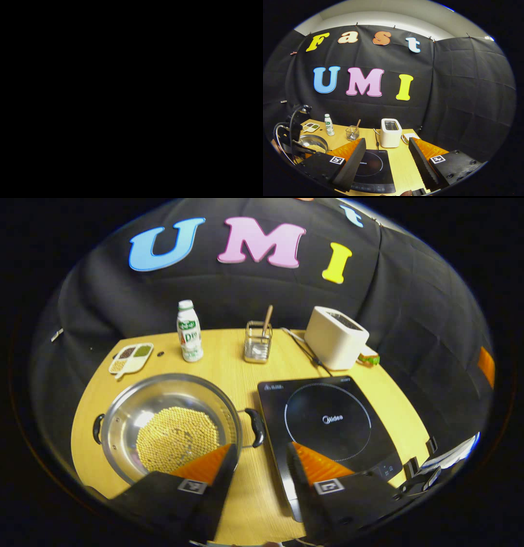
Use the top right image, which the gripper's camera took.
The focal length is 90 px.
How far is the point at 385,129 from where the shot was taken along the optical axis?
0.494m

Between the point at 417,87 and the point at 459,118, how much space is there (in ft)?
2.043

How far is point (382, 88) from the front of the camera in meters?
0.891

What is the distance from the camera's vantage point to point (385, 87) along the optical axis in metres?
0.896

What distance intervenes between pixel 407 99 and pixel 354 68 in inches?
27.18

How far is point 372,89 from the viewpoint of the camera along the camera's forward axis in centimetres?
86.5

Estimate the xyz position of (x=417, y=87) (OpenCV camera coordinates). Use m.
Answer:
(0.285, -0.142, 0.989)

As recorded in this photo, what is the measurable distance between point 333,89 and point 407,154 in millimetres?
935

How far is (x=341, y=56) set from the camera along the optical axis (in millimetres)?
729

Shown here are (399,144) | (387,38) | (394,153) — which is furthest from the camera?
(387,38)

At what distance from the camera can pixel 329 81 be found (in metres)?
0.726

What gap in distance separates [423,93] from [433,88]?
154mm

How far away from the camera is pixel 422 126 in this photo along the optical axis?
106.6cm

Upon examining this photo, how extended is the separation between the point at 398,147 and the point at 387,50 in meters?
1.057

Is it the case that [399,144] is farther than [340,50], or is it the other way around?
[340,50]

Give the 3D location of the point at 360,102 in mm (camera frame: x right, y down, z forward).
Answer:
(-341, 55, 851)

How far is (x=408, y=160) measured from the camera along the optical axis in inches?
14.92

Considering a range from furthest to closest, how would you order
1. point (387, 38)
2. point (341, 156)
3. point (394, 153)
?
point (387, 38)
point (394, 153)
point (341, 156)

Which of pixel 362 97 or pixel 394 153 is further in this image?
pixel 362 97

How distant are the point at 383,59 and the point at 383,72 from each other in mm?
167

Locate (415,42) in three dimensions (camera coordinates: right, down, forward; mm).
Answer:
(314, -836, 922)

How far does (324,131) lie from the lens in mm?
528

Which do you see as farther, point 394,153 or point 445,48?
point 445,48
